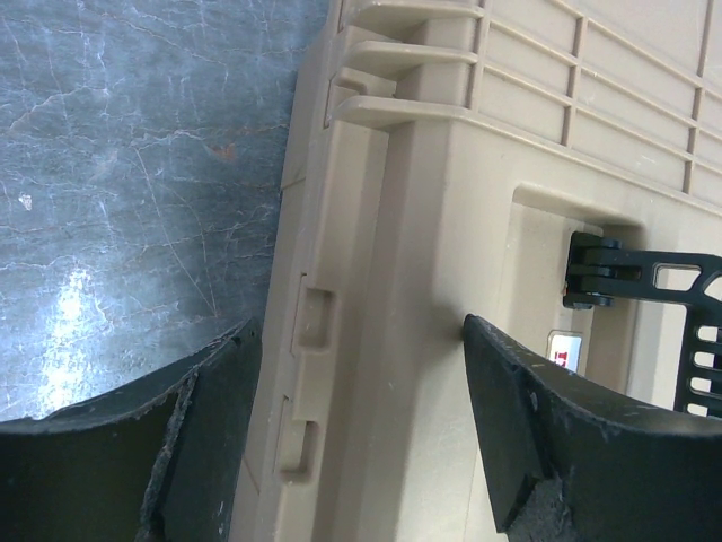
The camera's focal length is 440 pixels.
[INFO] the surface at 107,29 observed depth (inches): 11.2
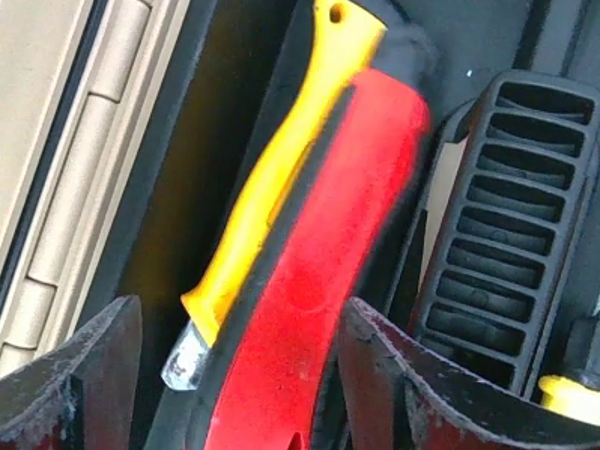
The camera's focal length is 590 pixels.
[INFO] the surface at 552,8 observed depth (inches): 7.0
